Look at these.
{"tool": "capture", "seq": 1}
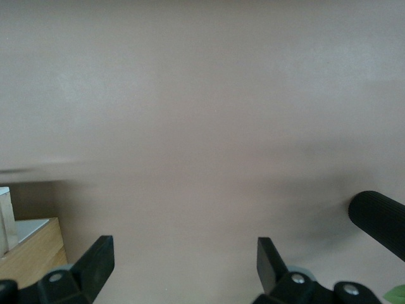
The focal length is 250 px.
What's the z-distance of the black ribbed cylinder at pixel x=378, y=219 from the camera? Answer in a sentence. It's roughly 0.498 m from the lens.
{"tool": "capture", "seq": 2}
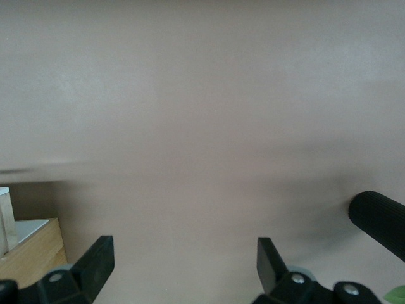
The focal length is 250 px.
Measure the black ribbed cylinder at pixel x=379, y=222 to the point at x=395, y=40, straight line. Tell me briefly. Approximately 0.389 m.
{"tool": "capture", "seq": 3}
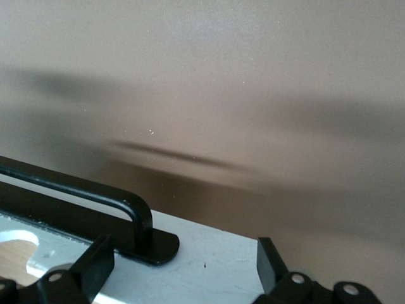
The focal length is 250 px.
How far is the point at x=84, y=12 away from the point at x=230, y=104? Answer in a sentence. That's roughly 0.195 m.
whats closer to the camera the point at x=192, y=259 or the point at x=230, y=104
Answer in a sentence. The nearer one is the point at x=192, y=259.
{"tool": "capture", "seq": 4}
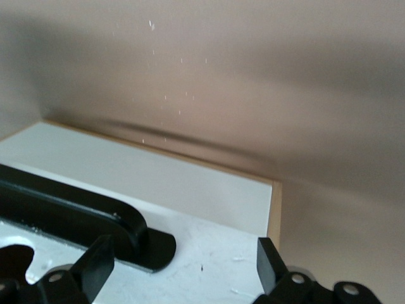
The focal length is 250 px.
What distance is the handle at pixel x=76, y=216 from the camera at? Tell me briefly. Roughly 0.175 m.
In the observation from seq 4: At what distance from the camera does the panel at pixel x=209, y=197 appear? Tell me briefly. Somewhere near 0.248 m.
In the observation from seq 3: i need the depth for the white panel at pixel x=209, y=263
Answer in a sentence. The camera is 0.158 m from the white panel at pixel x=209, y=263.
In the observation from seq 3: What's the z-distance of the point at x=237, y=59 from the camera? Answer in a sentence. Its depth is about 0.244 m.
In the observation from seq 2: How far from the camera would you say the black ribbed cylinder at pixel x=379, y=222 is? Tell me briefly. Depth: 0.495 m.
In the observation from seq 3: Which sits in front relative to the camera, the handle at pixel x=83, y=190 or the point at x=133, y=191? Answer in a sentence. Pretty sure it's the handle at pixel x=83, y=190.
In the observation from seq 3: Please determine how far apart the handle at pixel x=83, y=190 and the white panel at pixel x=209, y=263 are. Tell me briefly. 0.092 m or so.
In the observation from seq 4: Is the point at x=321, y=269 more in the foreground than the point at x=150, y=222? No
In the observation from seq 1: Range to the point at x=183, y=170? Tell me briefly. About 0.567 m from the camera.
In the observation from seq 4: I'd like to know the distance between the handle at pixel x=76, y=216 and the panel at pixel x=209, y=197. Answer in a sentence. That's roughly 0.121 m.
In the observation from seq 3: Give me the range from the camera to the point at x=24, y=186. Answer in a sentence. It's about 0.199 m away.
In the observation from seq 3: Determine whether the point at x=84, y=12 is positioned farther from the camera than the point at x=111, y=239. Yes
